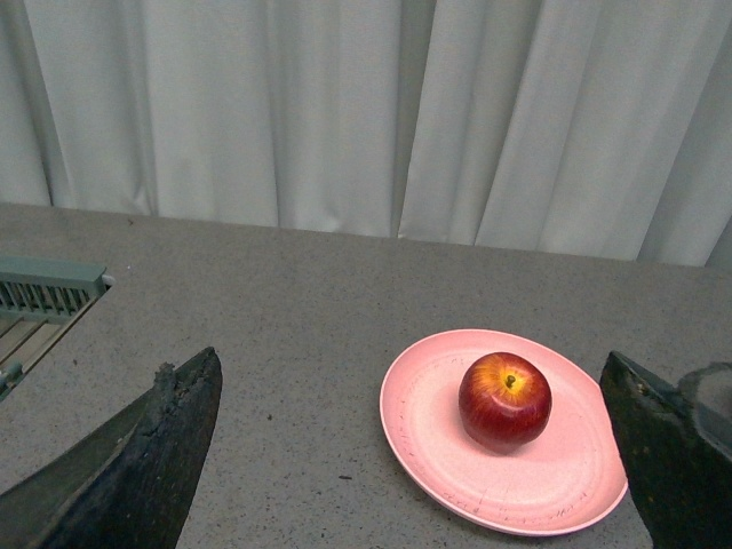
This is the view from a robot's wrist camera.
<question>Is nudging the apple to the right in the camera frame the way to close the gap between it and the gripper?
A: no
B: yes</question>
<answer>A</answer>
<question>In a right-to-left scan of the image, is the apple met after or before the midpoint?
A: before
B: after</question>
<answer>A</answer>
